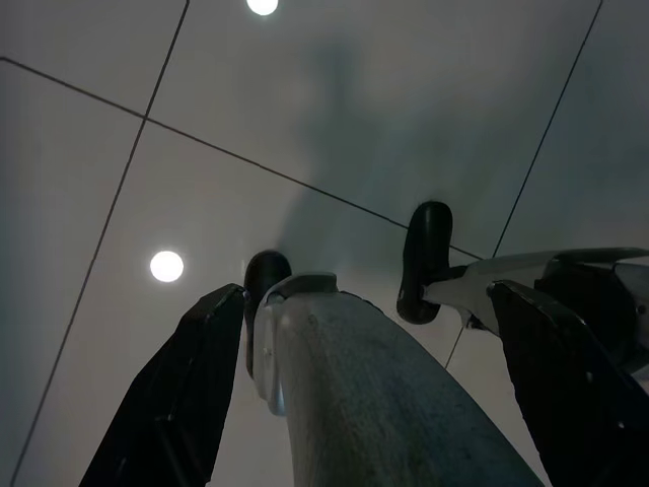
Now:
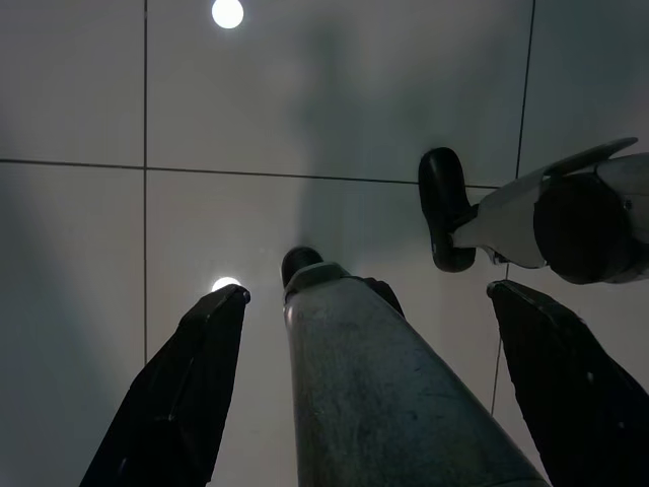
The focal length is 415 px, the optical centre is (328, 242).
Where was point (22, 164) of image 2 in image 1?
[13, 67]
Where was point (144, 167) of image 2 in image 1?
[144, 117]
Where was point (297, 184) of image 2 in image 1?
[292, 188]
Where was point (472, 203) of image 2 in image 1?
[452, 264]
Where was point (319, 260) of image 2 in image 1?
[289, 271]
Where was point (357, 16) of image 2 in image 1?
[403, 52]
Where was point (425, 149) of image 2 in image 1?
[423, 199]
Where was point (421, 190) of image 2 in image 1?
[408, 235]
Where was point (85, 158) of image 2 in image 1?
[85, 86]
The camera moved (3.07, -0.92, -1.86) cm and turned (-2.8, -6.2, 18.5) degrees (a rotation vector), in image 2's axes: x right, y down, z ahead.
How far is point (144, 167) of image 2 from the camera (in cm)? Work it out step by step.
Match in image 1: (144, 117)
Lens distortion: small
With the camera's turn undone = (144, 117) rotated by (2.8, 6.2, -18.5) degrees = (161, 157)
Parallax in x = 161 - 144 = 17 px
Pixels from centre = 161 - 328 = -167 px
Depth = (focal length · move right - pixels from centre · move ahead) / parallax = (415 · 3.07 - (-167) · (-1.86)) / 17 = (1274.05 - 310.62) / 17 = 963.43 / 17 = 56.7 cm
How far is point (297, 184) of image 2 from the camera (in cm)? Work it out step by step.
Match in image 1: (292, 188)
Lens distortion: small
With the camera's turn undone = (292, 188) rotated by (2.8, 6.2, -18.5) degrees = (318, 175)
Parallax in x = 318 - 297 = 21 px
Pixels from centre = 318 - 328 = -10 px
Depth = (focal length · move right - pixels from centre · move ahead) / parallax = (415 · 3.07 - (-10) · (-1.86)) / 21 = (1274.05 - 18.6) / 21 = 1255.45 / 21 = 59.8 cm
